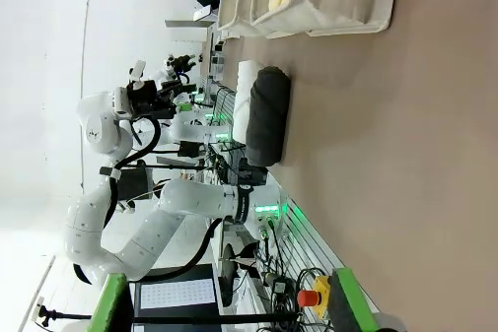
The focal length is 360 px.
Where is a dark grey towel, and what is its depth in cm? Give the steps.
Pixel: (271, 88)
Endpoints: (263, 165), (273, 67)
Apparent span = sqrt((273 - 263)^2 + (165 - 67)^2) = 99 px
Actual span ≈ 21.0 cm
Distance from the camera = focal length * actual span / apparent span = 360 * 21.0 / 99 = 76.4 cm
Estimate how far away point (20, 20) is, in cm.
393.8
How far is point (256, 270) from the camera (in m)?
1.523
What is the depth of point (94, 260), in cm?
96.2
